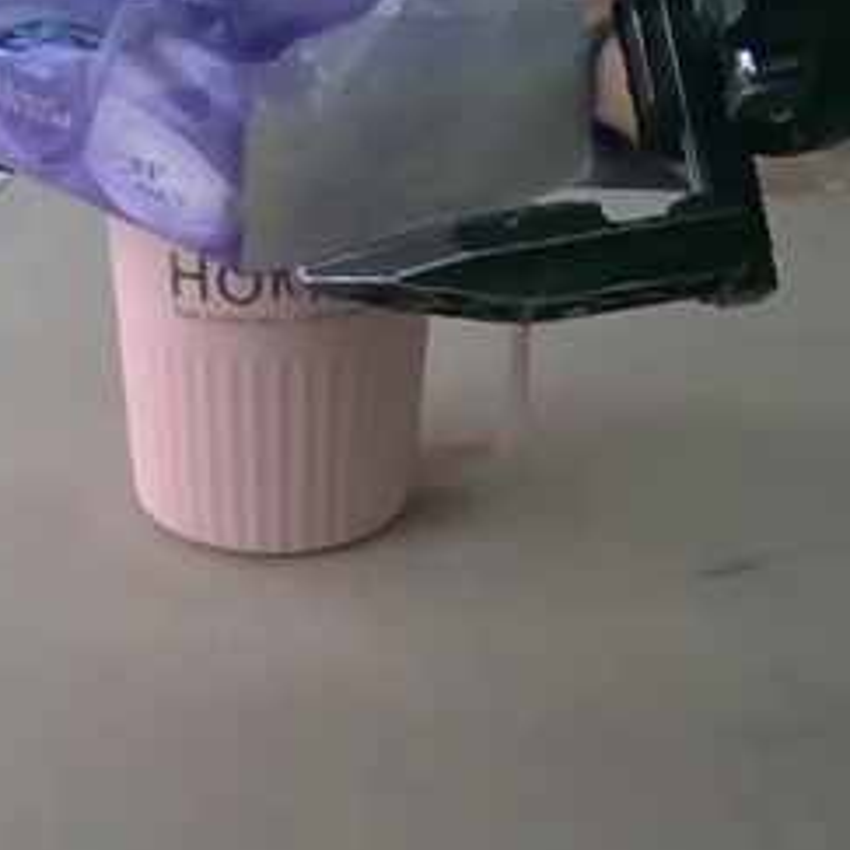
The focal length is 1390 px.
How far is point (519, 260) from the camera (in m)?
0.254
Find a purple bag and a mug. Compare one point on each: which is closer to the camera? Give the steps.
Purple bag: pixel (225, 54), depth ~ 23.6 cm
Mug: pixel (264, 393), depth ~ 33.6 cm
Comparison: 23.6 < 33.6
Answer: purple bag
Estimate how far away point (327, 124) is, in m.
0.238
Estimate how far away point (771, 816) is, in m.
0.282
